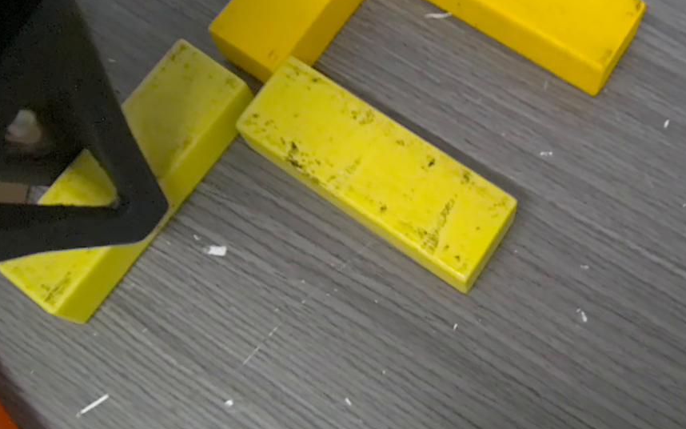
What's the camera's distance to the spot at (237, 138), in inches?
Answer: 8.1
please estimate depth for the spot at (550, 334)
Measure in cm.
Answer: 15.3
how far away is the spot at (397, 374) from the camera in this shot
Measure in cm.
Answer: 16.1
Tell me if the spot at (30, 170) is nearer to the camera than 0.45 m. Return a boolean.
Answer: True
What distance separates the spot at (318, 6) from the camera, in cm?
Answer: 20.0
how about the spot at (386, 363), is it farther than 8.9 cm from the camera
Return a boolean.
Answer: True
